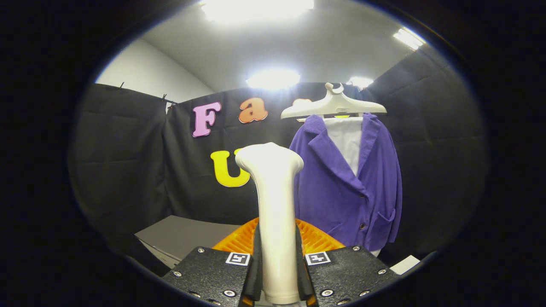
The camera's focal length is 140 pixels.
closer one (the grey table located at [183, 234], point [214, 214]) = The grey table located at [183, 234].
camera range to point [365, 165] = 36.1 centimetres.
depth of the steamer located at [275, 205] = 11.6 centimetres.
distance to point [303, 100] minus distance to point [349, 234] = 66.0 centimetres.
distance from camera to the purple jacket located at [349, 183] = 33.9 centimetres.
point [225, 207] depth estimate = 92.3 centimetres.
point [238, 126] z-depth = 98.4 centimetres.
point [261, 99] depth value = 99.8 centimetres.
